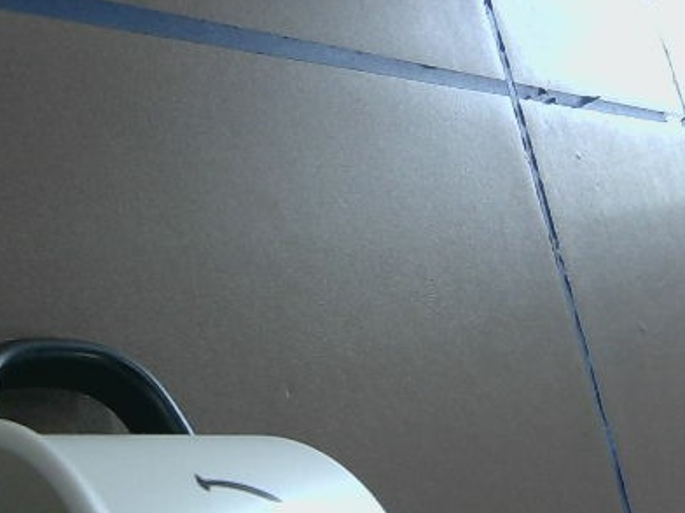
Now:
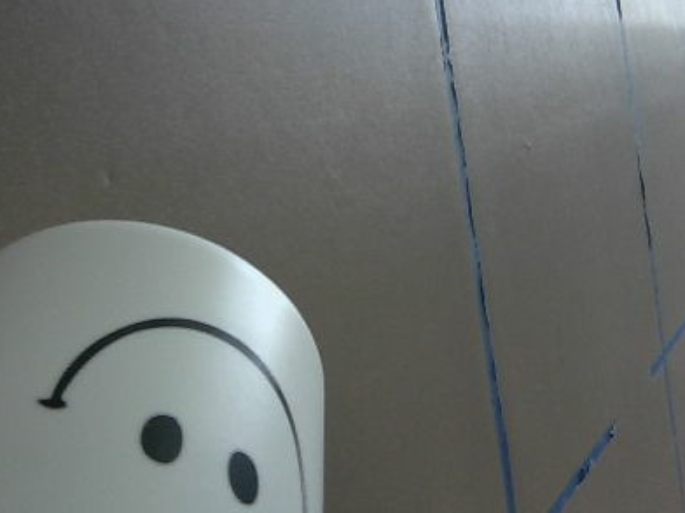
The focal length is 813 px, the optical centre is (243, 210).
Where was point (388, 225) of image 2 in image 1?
[525, 418]
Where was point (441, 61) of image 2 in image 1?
[552, 257]
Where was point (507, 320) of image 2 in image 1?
[650, 509]
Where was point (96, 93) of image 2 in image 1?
[275, 316]
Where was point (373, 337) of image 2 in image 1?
out of view
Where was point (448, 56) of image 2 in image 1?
[558, 252]
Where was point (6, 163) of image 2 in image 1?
[211, 383]
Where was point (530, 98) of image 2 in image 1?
[638, 283]
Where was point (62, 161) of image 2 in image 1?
[252, 378]
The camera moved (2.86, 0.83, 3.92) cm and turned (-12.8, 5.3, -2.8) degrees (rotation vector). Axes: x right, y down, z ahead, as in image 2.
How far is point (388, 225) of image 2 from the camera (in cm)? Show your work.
Same point in image 1: (525, 418)
Lens distortion: small
With the camera's turn undone = (525, 418) rotated by (12.8, -5.3, 2.8) degrees = (430, 240)
Shift in x = 430 - 388 = 42 px
Pixels from centre = 430 - 243 = 187 px
Depth = (focal length · move right - pixels from centre · move ahead) / shift = (813 · 2.86 - 187 · 3.92) / 42 = (2325.18 - 733.04) / 42 = 1592.14 / 42 = 37.9 cm
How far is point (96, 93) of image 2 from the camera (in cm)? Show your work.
Same point in image 1: (275, 316)
Lens distortion: small
With the camera's turn undone = (275, 316) rotated by (12.8, -5.3, 2.8) degrees = (199, 133)
Shift in x = 199 - 96 = 103 px
Pixels from centre = 199 - 243 = -44 px
Depth = (focal length · move right - pixels from centre · move ahead) / shift = (813 · 2.86 - (-44) · 3.92) / 103 = (2325.18 - (-172.48)) / 103 = 2497.66 / 103 = 24.2 cm
